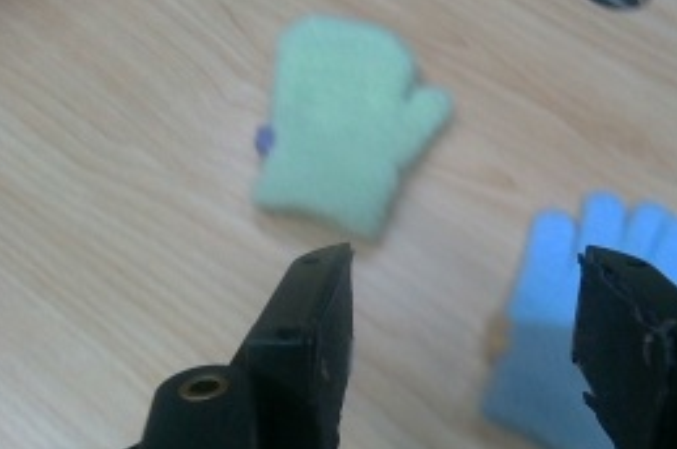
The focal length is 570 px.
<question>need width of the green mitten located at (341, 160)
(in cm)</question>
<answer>7.5 centimeters</answer>
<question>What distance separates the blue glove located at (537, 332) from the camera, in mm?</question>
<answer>232 millimeters</answer>
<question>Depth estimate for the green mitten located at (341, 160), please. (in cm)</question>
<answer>24.7 centimeters</answer>
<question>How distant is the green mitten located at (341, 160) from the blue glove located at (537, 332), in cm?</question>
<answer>11.1 centimeters</answer>
